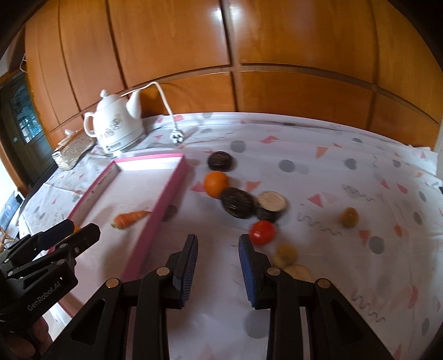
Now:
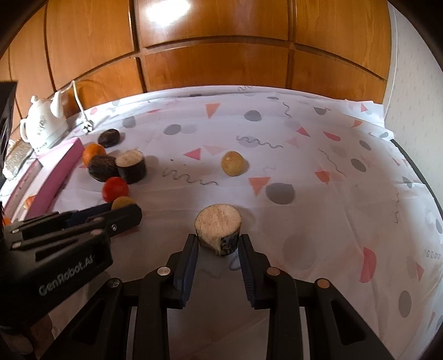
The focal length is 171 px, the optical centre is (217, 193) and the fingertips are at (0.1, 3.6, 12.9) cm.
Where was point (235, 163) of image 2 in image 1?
[354, 219]
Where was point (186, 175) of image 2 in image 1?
[318, 222]
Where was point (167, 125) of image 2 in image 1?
[279, 159]
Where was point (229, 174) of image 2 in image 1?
[347, 226]
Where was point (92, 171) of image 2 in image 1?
[234, 207]
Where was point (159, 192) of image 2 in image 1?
[303, 237]
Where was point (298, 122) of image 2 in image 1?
[381, 174]
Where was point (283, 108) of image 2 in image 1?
[372, 159]
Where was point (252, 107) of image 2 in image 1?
[351, 156]
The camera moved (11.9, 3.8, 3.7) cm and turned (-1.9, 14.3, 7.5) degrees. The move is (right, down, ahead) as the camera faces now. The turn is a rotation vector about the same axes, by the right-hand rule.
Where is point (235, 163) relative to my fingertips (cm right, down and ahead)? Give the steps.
Match in image 1: (354, 219)
Lens distortion: too large to triangulate
Depth ≈ 17.5 cm
Right of the camera = (x - centre x) · depth / focal length = (235 - 217) · 17.5 / 171 = 1.8 cm
Down from the camera = (y - centre y) · depth / focal length = (163 - 193) · 17.5 / 171 = -3.1 cm
From the fingertips = (right, down, depth) - fingertips = (1.8, -3.1, 17.5) - (0.1, 3.6, 12.9) = (1.7, -6.7, 4.6) cm
Between the fingers? no
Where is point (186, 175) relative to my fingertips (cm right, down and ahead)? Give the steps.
Match in image 1: (318, 222)
Lens distortion: too large to triangulate
Depth ≈ 18.9 cm
Right of the camera = (x - centre x) · depth / focal length = (186 - 217) · 18.9 / 171 = -3.4 cm
Down from the camera = (y - centre y) · depth / focal length = (175 - 193) · 18.9 / 171 = -2.0 cm
From the fingertips = (right, down, depth) - fingertips = (-3.4, -2.0, 18.9) - (0.1, 3.6, 12.9) = (-3.5, -5.6, 6.0) cm
Between the fingers? no
